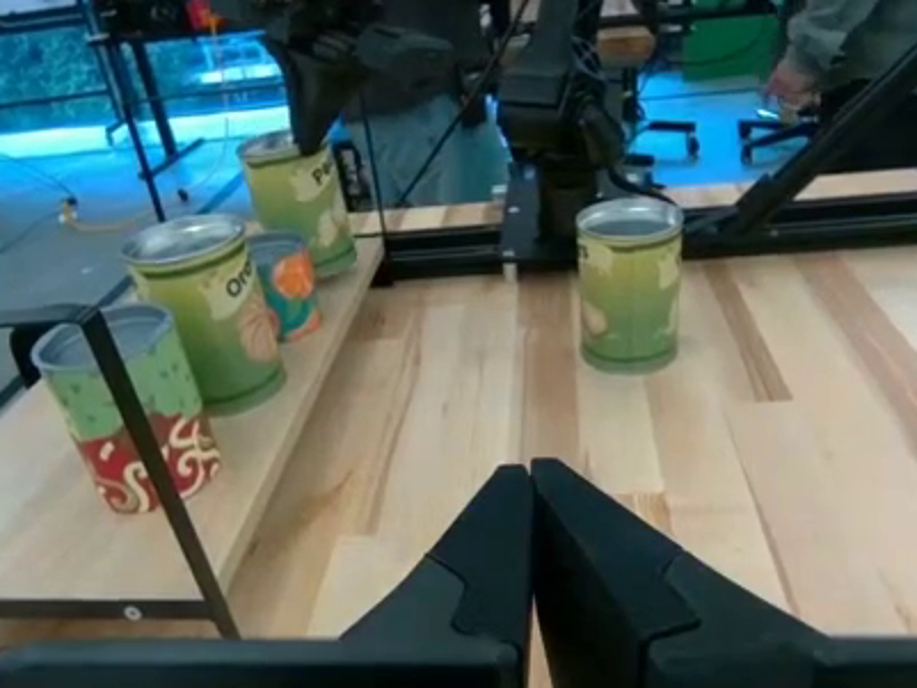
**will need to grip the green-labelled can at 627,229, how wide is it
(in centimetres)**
6.3cm

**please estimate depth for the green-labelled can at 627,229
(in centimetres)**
47.2cm

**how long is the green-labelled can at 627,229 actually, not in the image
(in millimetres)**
114mm

